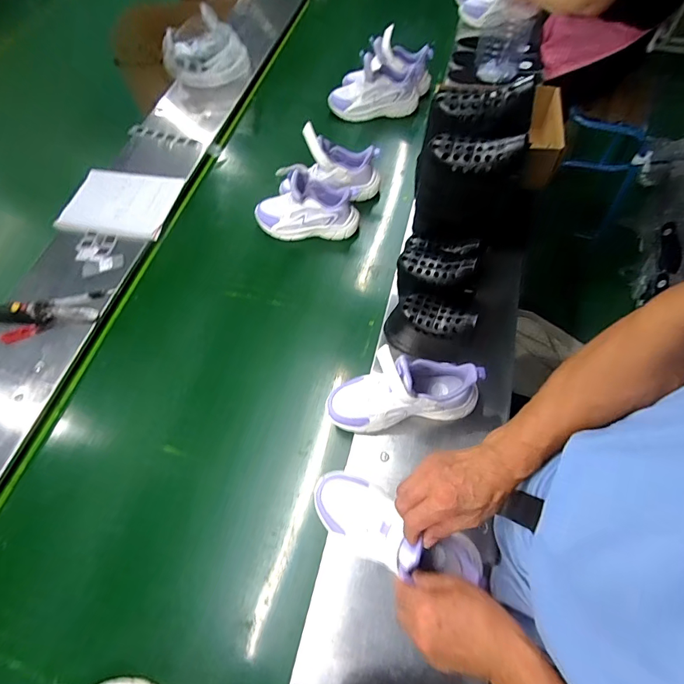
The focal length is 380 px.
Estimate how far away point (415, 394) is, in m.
0.525
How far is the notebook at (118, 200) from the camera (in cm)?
91.0
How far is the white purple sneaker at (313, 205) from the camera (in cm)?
81.4
